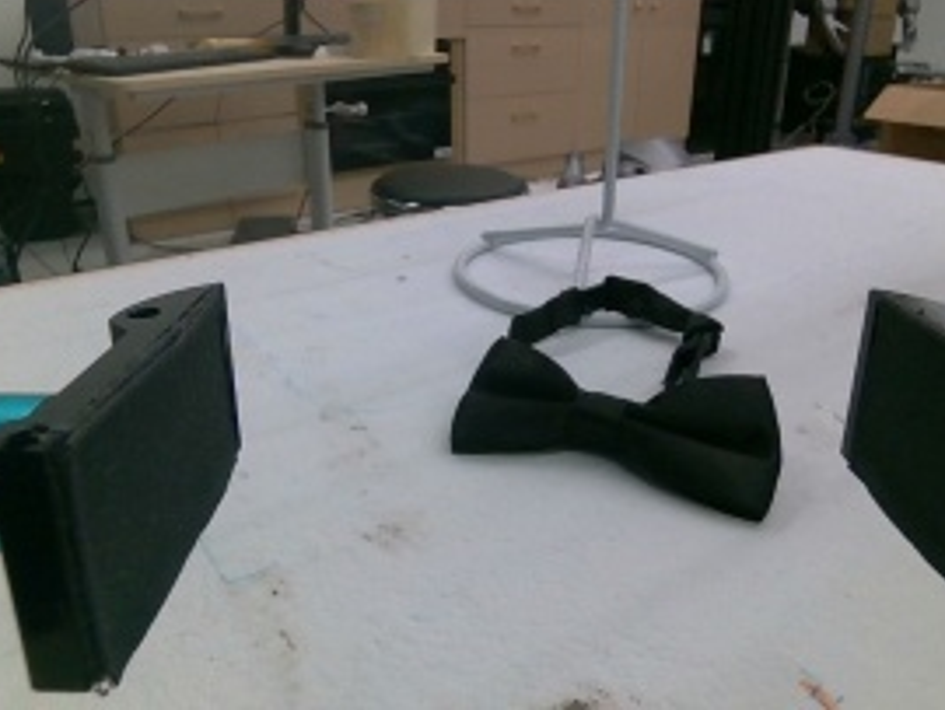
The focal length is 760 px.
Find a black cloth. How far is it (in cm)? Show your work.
Pixel: (694, 438)
Edges: (489, 354), (776, 419)
Apparent span = sqrt((776 - 489)^2 + (419 - 354)^2) = 294 px
Real span: about 9.2 cm
Distance from the camera = focal length * real span / apparent span = 760 * 9.2 / 294 = 23.8 cm
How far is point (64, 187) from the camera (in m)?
2.471
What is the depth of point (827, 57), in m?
3.416
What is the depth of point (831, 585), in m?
0.186
